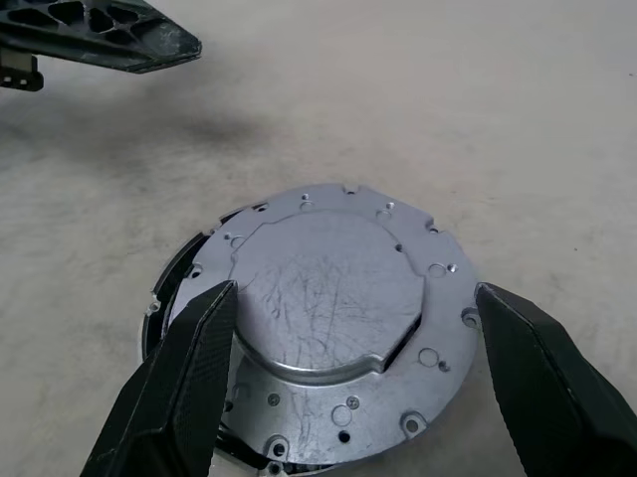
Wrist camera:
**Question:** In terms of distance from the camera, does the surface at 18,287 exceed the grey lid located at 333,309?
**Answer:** yep

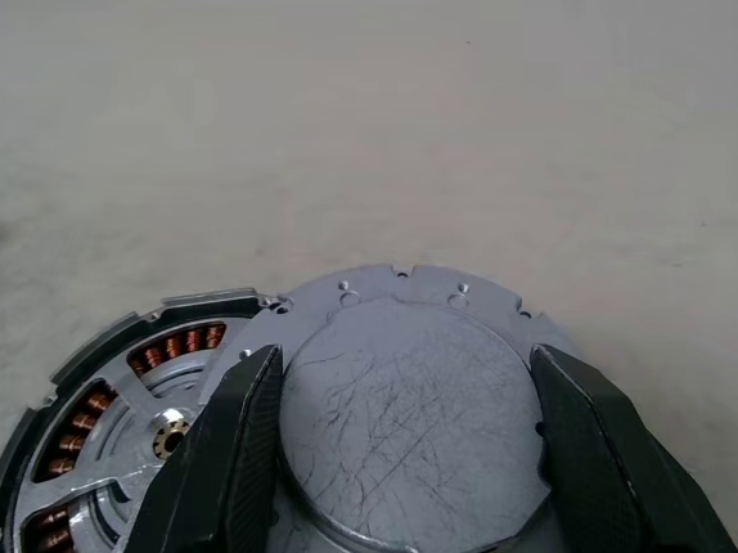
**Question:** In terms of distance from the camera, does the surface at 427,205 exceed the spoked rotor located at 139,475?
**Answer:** yep

